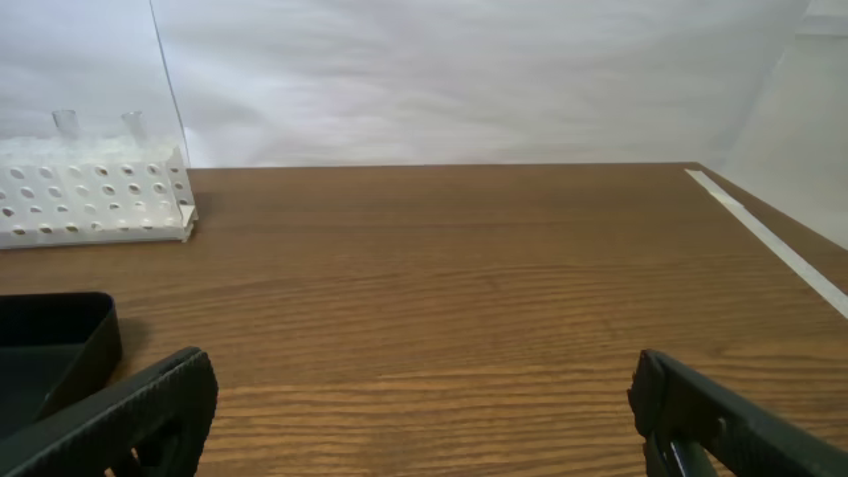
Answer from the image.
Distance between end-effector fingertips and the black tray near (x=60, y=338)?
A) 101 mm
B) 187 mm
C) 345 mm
C

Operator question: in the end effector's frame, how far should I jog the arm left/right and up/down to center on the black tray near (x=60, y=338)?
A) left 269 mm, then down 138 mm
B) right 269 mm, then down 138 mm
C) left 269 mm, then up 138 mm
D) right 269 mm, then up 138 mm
A

